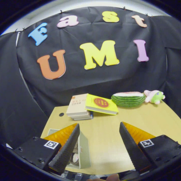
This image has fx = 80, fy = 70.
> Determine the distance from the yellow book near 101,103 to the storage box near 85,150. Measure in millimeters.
about 413mm
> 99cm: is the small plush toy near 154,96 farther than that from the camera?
no
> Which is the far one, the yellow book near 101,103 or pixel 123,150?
the yellow book near 101,103
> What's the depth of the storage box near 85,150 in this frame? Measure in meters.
about 0.294m
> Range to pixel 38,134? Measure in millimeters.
about 794mm
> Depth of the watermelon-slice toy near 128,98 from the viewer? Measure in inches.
about 23.2in
